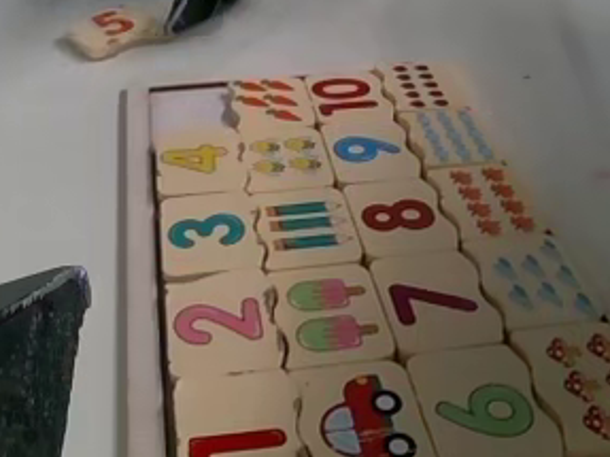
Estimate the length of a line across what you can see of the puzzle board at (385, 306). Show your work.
Real size ~ 12.4 cm
Edges: (127, 338), (593, 281)
Size in the image = sqrt((593 - 127)**2 + (338 - 281)**2) = 469 px
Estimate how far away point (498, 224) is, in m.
0.244
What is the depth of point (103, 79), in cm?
31.6
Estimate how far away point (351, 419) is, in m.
0.186
